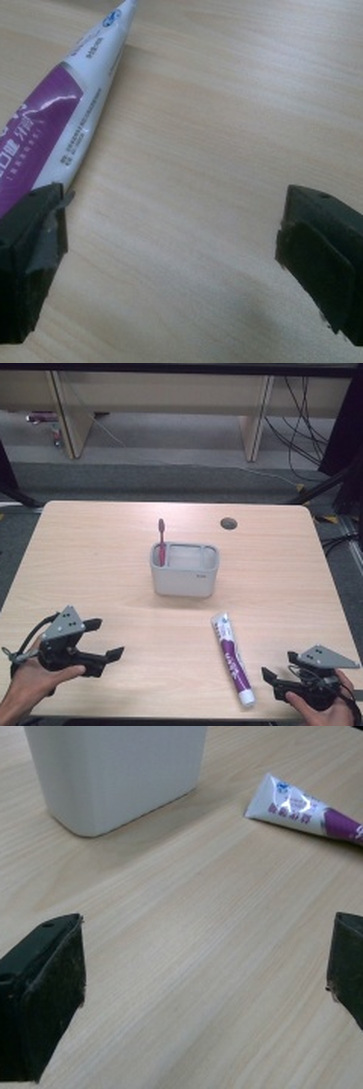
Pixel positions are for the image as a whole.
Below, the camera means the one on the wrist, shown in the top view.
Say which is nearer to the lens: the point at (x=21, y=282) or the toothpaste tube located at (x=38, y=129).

It looks like the point at (x=21, y=282) is nearer.

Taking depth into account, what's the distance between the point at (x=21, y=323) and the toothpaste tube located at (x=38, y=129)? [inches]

Close to 4.0 inches.

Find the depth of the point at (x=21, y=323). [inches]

2.5 inches.

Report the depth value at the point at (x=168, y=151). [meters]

0.169 meters.

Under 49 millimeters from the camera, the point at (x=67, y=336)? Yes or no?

no

